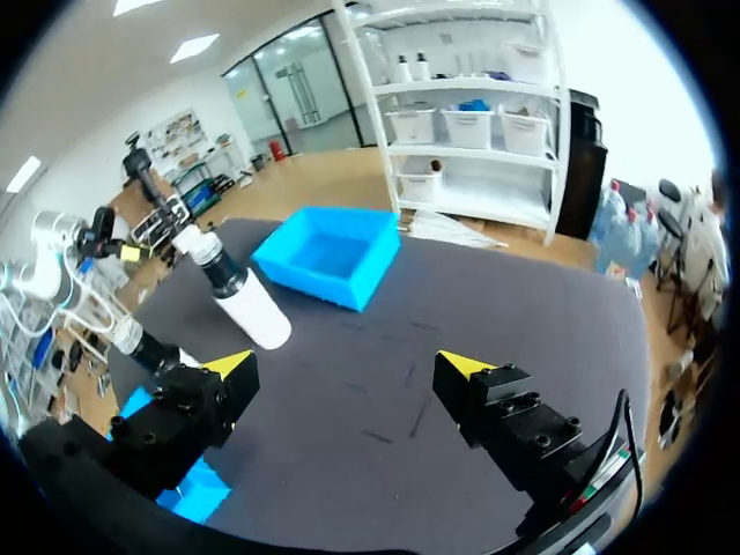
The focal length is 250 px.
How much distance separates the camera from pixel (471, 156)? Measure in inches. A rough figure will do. 45
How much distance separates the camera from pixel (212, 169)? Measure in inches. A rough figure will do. 144
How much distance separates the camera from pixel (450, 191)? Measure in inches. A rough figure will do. 63
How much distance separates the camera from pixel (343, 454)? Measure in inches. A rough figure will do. 9
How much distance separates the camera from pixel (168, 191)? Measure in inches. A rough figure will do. 102
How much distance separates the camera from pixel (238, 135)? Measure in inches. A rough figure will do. 157
